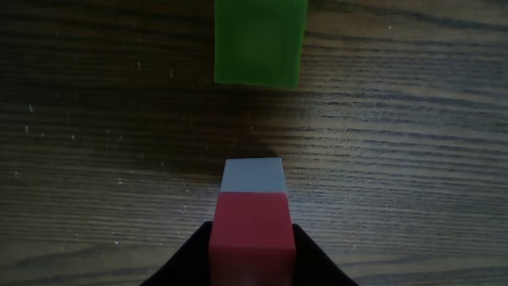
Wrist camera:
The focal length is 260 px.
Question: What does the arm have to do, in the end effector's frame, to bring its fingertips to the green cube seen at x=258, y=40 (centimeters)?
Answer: right: 0.2 cm, up: 6.9 cm, forward: 0.8 cm

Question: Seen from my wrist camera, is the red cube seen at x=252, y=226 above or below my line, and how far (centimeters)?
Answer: up: 1.5 cm

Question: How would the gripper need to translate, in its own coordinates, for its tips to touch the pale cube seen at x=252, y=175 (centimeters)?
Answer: right: 0.0 cm, up: 1.5 cm, forward: 2.1 cm

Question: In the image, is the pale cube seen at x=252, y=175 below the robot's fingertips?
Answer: no

